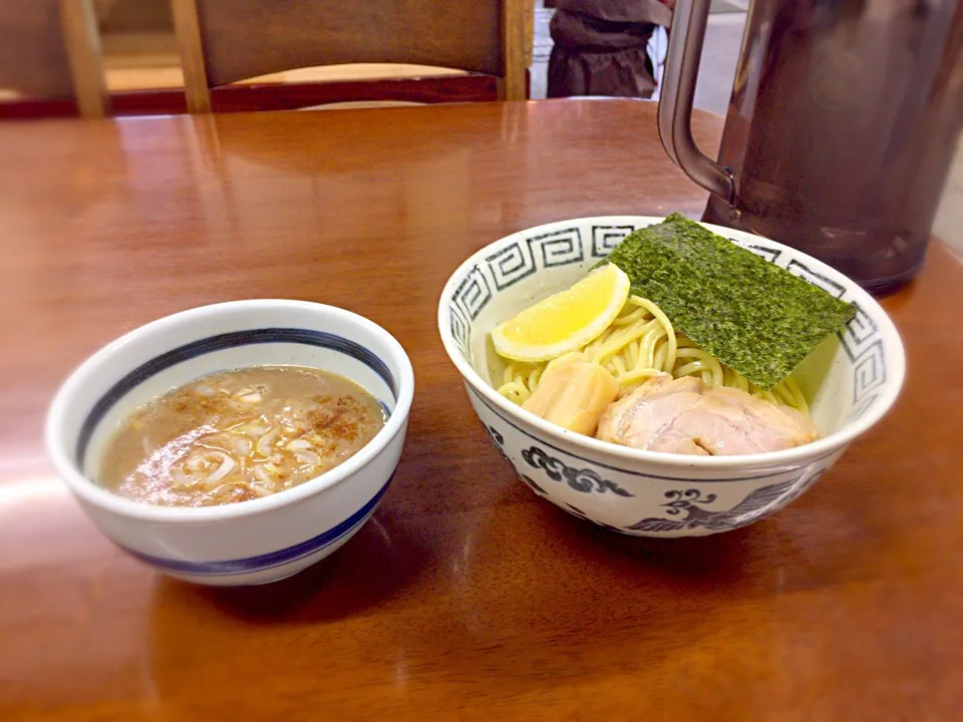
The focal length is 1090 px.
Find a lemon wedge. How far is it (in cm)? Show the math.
Location: (565, 318)
Edges: (499, 353), (629, 282)
Size in the image = sqrt((629 - 499)^2 + (353 - 282)^2) = 148 px
Physical size ≈ 6.8 cm
Depth = focal length * physical size / size in the image = 1090 * 6.8 / 148 = 50.1 cm
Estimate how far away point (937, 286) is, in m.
0.62
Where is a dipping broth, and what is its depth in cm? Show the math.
Location: (239, 436)
Edges: (100, 468), (379, 404)
Size in the image = sqrt((379 - 100)^2 + (468 - 404)^2) = 286 px
Physical size ≈ 11.3 cm
Depth = focal length * physical size / size in the image = 1090 * 11.3 / 286 = 43.1 cm
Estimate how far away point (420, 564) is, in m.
0.43
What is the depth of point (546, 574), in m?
0.43
